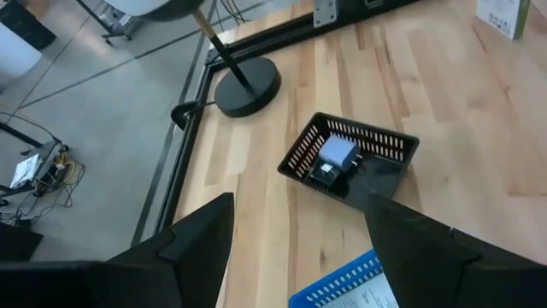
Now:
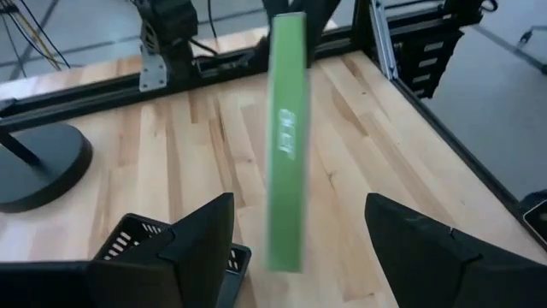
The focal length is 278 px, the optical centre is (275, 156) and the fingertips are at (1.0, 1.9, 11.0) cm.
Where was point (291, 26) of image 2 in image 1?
out of view
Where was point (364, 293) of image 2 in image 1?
[534, 192]
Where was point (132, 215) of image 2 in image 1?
[320, 113]
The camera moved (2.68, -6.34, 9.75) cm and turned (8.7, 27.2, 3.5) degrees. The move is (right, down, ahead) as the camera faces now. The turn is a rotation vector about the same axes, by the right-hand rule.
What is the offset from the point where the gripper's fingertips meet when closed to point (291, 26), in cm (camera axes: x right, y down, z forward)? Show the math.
In image 1: out of view, so can't triangulate
Depth by eye ~ 12.8 cm
Right of the camera = (x - centre x) * depth / focal length = (291 - 275) * 12.8 / 278 = 0.7 cm
Down from the camera = (y - centre y) * depth / focal length = (26 - 156) * 12.8 / 278 = -6.0 cm
Offset = (right, down, depth) - fingertips = (0.7, -6.0, 12.8) - (1.0, 1.9, 11.0) = (-0.3, -7.9, 1.8) cm
Between the fingers? no
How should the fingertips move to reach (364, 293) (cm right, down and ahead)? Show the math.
In image 1: (534, 192)
Lens distortion: small
With the camera's turn undone = (534, 192) rotated by (-8.7, -27.2, -3.5) degrees = (359, 213)
Parallax in y = 213 - 293 = -80 px
Pixels from centre = 213 - 156 = 57 px
Depth = (focal length * move down - pixels from centre * move ahead) / parallax = (278 * (-6.34) - 57 * 9.75) / (-80) = (-1762.52 - 555.75) / (-80) = -2318.27 / (-80) = 29.0 cm
Right of the camera = (x - centre x) * depth / focal length = (364 - 275) * 29.0 / 278 = 9.3 cm
Down from the camera = (y - centre y) * depth / focal length = (293 - 156) * 29.0 / 278 = 14.3 cm
Offset = (right, down, depth) - fingertips = (9.3, 14.3, 29.0) - (1.0, 1.9, 11.0) = (8.3, 12.4, 18.0) cm
Between the fingers? no
